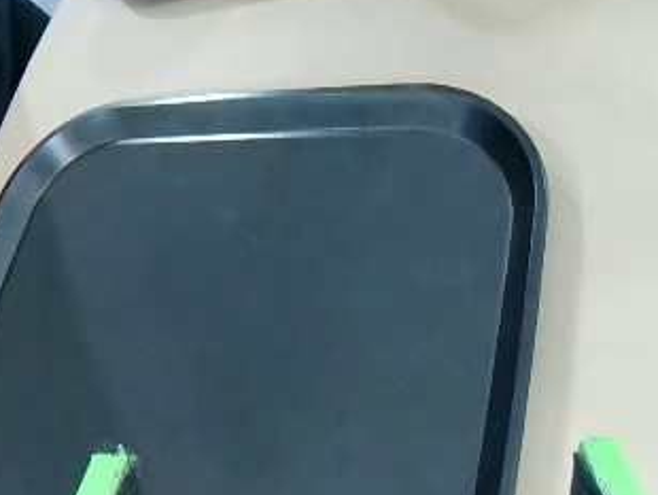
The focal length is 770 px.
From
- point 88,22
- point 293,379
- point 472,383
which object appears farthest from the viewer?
point 88,22

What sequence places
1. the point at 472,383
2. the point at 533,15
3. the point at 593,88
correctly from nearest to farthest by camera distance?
the point at 472,383 < the point at 593,88 < the point at 533,15

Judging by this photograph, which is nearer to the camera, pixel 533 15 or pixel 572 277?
pixel 572 277

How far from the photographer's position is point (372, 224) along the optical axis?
30.3cm

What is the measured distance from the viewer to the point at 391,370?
0.270 meters

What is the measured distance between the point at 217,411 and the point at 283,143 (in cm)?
12.3

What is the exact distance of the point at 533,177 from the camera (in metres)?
0.276

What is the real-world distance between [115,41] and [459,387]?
291mm

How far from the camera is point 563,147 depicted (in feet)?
0.967

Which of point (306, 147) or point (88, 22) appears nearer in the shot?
point (306, 147)

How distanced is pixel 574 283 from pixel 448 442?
0.240 ft

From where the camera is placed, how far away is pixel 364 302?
0.941ft

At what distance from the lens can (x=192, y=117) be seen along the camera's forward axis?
365 mm

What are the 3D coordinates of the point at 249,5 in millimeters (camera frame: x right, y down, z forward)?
(-43, -130, 400)

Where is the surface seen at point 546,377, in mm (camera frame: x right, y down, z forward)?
(74, 44, 254)

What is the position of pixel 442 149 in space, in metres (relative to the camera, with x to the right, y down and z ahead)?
(0.046, -0.040, 0.310)

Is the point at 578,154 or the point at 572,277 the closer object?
the point at 572,277

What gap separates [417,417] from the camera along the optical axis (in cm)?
25.8

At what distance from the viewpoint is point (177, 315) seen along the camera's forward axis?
1.025 ft

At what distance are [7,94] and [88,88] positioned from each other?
9.5 centimetres

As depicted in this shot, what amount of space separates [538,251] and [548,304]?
2.0 cm

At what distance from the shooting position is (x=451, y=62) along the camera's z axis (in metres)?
0.335

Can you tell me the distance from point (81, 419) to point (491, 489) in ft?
0.557
